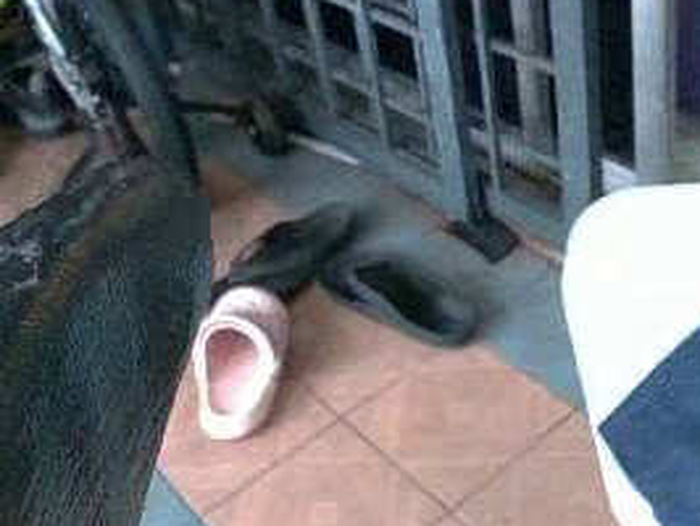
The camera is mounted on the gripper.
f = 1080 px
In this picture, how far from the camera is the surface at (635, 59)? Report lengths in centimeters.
112.4cm
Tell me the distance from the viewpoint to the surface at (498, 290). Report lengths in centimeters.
120.7cm
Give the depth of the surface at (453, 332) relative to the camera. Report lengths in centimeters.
115.4cm
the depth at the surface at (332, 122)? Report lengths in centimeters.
143.1cm
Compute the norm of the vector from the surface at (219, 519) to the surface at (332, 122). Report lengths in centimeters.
58.2cm
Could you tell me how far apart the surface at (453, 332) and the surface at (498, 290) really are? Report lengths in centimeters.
8.9cm
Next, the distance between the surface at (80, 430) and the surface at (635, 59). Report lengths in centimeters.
112.4cm
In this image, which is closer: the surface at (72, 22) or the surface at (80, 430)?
The surface at (80, 430)
